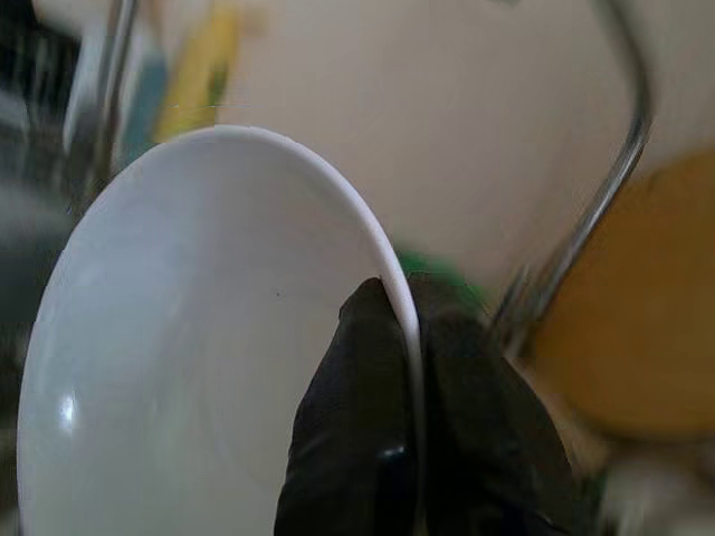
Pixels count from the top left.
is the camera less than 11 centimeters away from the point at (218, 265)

nope

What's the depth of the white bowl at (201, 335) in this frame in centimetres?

approx. 15 centimeters

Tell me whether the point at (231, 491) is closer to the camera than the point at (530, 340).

yep

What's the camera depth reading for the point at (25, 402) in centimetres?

approx. 14 centimeters

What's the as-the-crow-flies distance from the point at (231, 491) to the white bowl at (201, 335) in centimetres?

approx. 5 centimeters

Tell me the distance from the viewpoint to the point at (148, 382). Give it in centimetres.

approx. 15 centimeters

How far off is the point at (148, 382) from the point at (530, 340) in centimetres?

approx. 41 centimeters

